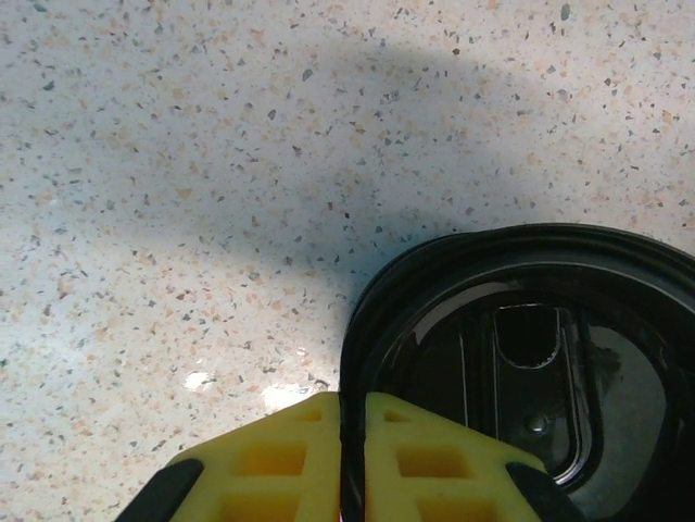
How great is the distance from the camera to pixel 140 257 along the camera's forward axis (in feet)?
0.519

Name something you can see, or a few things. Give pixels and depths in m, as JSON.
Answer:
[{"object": "black lid", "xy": [522, 359], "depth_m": 0.109}]

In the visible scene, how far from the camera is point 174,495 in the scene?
54mm

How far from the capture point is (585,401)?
4.20 inches

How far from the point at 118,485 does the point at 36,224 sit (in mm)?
109

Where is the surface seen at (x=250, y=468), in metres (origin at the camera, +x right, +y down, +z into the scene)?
(-0.016, 0.034, 0.068)

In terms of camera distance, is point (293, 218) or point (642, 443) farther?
point (293, 218)

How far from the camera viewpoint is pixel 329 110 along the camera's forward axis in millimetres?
153

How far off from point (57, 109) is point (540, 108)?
0.175 m

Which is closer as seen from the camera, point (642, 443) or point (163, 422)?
point (642, 443)

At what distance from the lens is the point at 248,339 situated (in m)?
0.164

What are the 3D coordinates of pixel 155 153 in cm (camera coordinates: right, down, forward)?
(-7.0, -3.9, 15.3)

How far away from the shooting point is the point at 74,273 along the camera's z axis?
158mm

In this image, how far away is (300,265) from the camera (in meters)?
0.160

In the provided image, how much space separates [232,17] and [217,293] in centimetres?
9.9

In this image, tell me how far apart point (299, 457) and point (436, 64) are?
0.138 meters

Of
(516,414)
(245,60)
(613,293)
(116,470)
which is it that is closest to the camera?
(613,293)

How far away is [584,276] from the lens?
8.5cm
